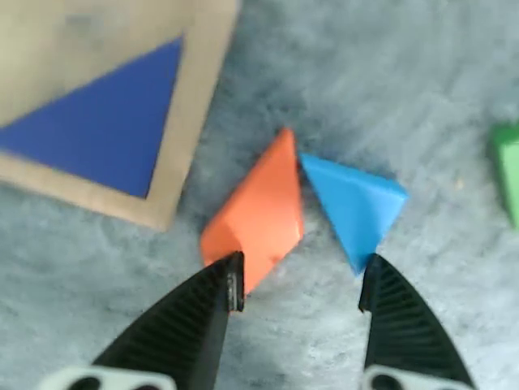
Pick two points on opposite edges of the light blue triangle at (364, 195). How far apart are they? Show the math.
Real span: about 2.3 cm
Opposite edges: (326, 215), (394, 181)
Span in pixels = sqrt((394 - 326)^2 + (215 - 181)^2) = 76 px
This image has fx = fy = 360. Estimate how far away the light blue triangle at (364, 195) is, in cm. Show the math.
Depth = focal length * real span / span in pixels = 360 * 2.3 / 76 = 10.9 cm
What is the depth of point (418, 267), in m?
0.132
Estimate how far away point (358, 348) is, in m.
0.153
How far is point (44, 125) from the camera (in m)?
0.100
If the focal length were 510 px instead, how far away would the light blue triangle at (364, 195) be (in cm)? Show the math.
Depth = focal length * real span / span in pixels = 510 * 2.3 / 76 = 15.4 cm
